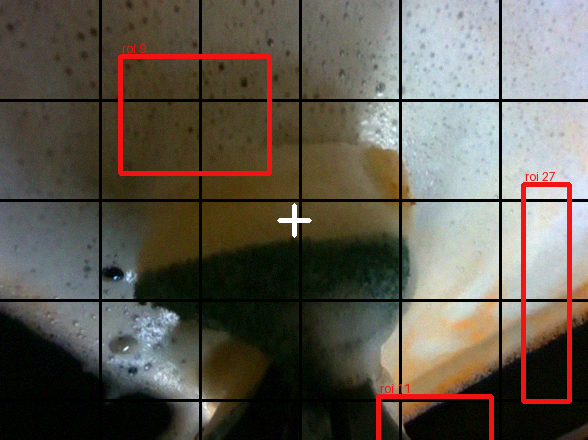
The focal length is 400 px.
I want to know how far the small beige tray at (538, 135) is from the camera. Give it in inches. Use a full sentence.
The small beige tray at (538, 135) sits 3.9 inches from the camera.
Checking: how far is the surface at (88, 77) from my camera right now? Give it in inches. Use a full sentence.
The estimated depth of the surface at (88, 77) from the camera is 2.7 inches.
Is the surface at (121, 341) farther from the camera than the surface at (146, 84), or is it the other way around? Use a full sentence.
Measured from the camera, the farther of the surface at (121, 341) and the surface at (146, 84) is the surface at (121, 341).
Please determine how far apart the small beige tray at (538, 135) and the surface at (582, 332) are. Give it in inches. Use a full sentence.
Measured point to point, the small beige tray at (538, 135) and the surface at (582, 332) are 3.8 inches apart.
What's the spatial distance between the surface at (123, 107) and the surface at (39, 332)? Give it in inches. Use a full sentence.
From the surface at (123, 107) to the surface at (39, 332) it is 2.4 inches.
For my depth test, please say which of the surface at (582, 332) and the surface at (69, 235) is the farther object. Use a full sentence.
Between the surface at (582, 332) and the surface at (69, 235), the greater distance from the camera belongs to the surface at (582, 332).
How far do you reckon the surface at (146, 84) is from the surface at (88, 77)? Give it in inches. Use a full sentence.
The distance from the surface at (146, 84) to the surface at (88, 77) is 0.4 inches.
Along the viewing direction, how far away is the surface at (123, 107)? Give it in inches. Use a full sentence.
Seen from the camera, the surface at (123, 107) lies at a depth of 2.9 inches.
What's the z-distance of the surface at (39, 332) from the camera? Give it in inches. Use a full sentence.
The photo places the surface at (39, 332) at a depth of 3.8 inches.
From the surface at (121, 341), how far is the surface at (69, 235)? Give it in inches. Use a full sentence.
The Euclidean distance from the surface at (121, 341) to the surface at (69, 235) measures 1.4 inches.
